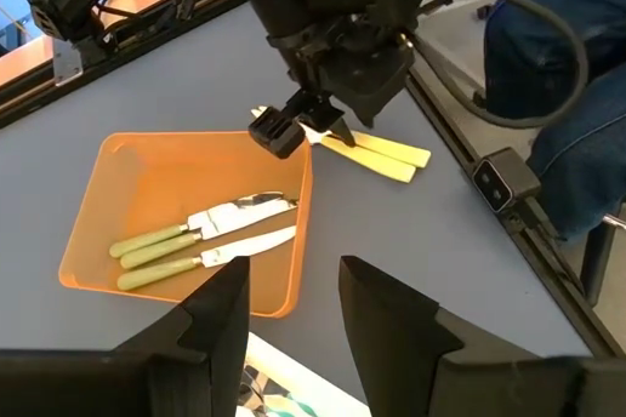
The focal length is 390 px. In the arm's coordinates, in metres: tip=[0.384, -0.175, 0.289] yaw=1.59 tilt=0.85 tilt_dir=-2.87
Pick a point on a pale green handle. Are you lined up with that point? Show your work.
Pale green handle: pixel (138, 278)
Where the gripper would land if it went straight down: (356, 360)
Gap right in the picture ≈ -0.232 m
Gap up in the picture ≈ 0.091 m
Picture right, in the arm's axes = (cos(yaw), sin(yaw)) = (cos(1.59), sin(1.59)) = (-0.019, 1.000)
Picture up, in the arm's axes = (-sin(yaw), cos(yaw)) = (-1.000, -0.019)
Move = gap right × picture right + gap up × picture up = -0.232 × (-0.019, 1.000) + 0.091 × (-1.000, -0.019) = (-0.087, -0.234) m
New position = tip + move = (0.384, -0.175) + (-0.087, -0.234) = (0.297, -0.409) m
Distance to move = √((-0.087)² + (-0.234)²) = 0.250 m
Lined up (within 0.02 m)? 0.250 ≥ 0.02, so no
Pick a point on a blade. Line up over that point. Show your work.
Blade: pixel (244, 211)
Where the gripper would land if it went straight down: (356, 360)
Gap right in the picture ≈ -0.107 m
Gap up in the picture ≈ 0.161 m
Picture right, in the arm's axes = (cos(yaw), sin(yaw)) = (cos(1.59), sin(1.59)) = (-0.019, 1.000)
Picture up, in the arm's axes = (-sin(yaw), cos(yaw)) = (-1.000, -0.019)
Move = gap right × picture right + gap up × picture up = -0.107 × (-0.019, 1.000) + 0.161 × (-1.000, -0.019) = (-0.159, -0.110) m
New position = tip + move = (0.384, -0.175) + (-0.159, -0.110) = (0.225, -0.285) m
Distance to move = √((-0.159)² + (-0.110)²) = 0.193 m
Already lined up (within 0.02 m)? 0.193 ≥ 0.02, so no
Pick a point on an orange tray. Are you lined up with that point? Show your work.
Orange tray: pixel (165, 175)
Where the gripper would land if it went straight down: (356, 360)
Gap right in the picture ≈ -0.215 m
Gap up in the picture ≈ 0.227 m
Picture right, in the arm's axes = (cos(yaw), sin(yaw)) = (cos(1.59), sin(1.59)) = (-0.019, 1.000)
Picture up, in the arm's axes = (-sin(yaw), cos(yaw)) = (-1.000, -0.019)
Move = gap right × picture right + gap up × picture up = -0.215 × (-0.019, 1.000) + 0.227 × (-1.000, -0.019) = (-0.223, -0.219) m
New position = tip + move = (0.384, -0.175) + (-0.223, -0.219) = (0.161, -0.394) m
Distance to move = √((-0.223)² + (-0.219)²) = 0.313 m
Lined up (within 0.02 m)? 0.313 ≥ 0.02, so no
